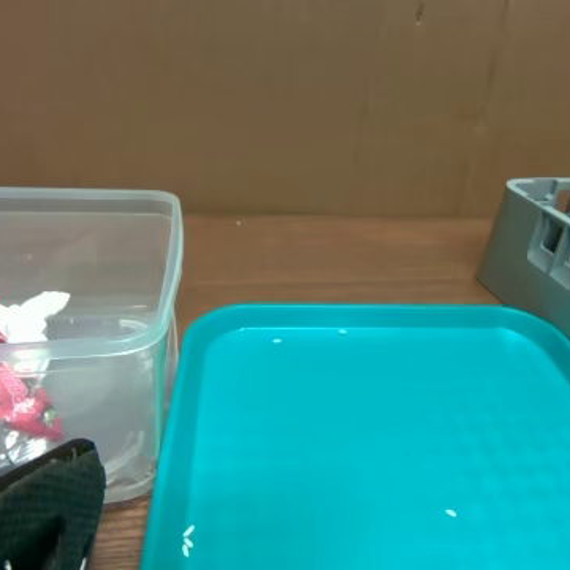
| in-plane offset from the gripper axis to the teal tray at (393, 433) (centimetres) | 2.7 right and 15.5 down |
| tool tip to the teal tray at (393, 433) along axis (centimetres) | 18.3 |
